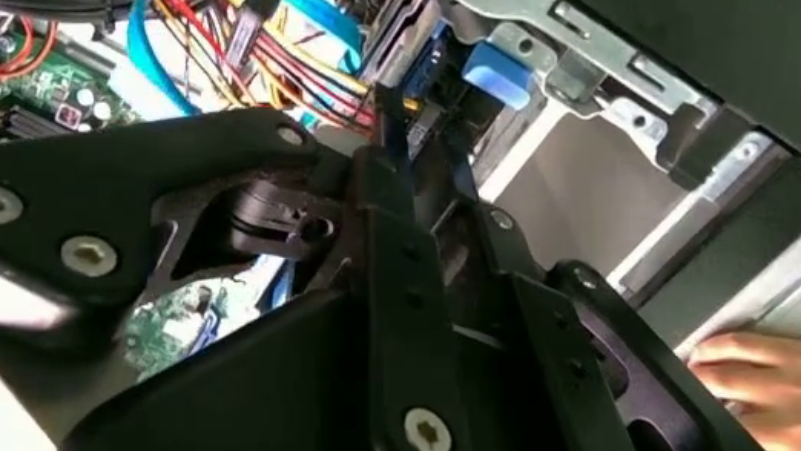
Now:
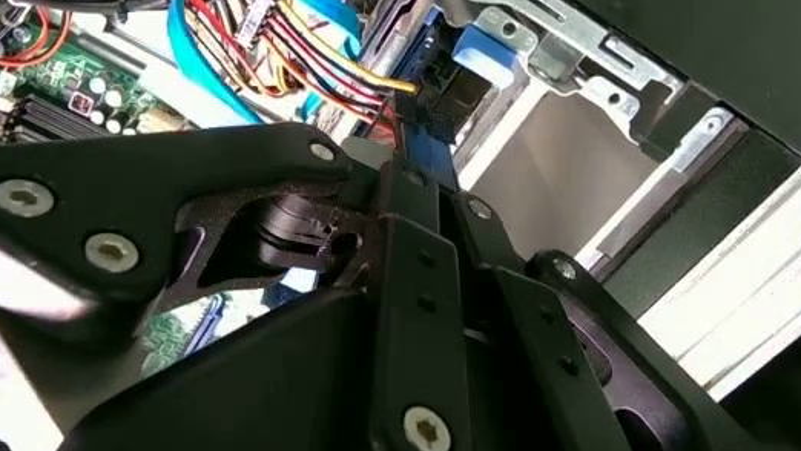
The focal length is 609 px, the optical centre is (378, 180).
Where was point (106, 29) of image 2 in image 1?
[95, 38]
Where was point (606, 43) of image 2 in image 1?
[634, 63]
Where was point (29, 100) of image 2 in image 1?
[14, 112]
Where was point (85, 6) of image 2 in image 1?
[69, 16]
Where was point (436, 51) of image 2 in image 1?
[443, 66]
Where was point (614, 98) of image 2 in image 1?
[639, 121]
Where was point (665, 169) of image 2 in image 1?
[695, 198]
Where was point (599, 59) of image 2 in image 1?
[625, 79]
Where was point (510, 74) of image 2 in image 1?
[525, 94]
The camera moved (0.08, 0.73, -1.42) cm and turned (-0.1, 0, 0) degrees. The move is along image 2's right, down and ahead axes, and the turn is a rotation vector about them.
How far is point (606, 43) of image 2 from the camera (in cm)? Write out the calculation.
Match in image 1: (634, 63)
Lens distortion: small
Corrected for the turn = (634, 63) rotated by (0.1, 0, 0) degrees = (634, 62)
Disparity in x = 634 - 606 = 28 px
Pixels from centre = 634 - 378 = 256 px
Depth = (focal length · move right - pixels from centre · move ahead) / disparity = (609 · 0.08 - 256 · (-1.42)) / 28 = (48.72 - (-363.52)) / 28 = 412.24 / 28 = 14.7 cm
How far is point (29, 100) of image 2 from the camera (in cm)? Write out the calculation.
Match in image 1: (14, 112)
Lens distortion: small
Corrected for the turn = (14, 112) rotated by (0.1, 0, 0) degrees = (14, 111)
Disparity in x = 14 - 29 = -15 px
Pixels from centre = 14 - 378 = -364 px
Depth = (focal length · move right - pixels from centre · move ahead) / disparity = (609 · 0.08 - (-364) · (-1.42)) / (-15) = (48.72 - 516.88) / (-15) = -468.16 / (-15) = 31.2 cm
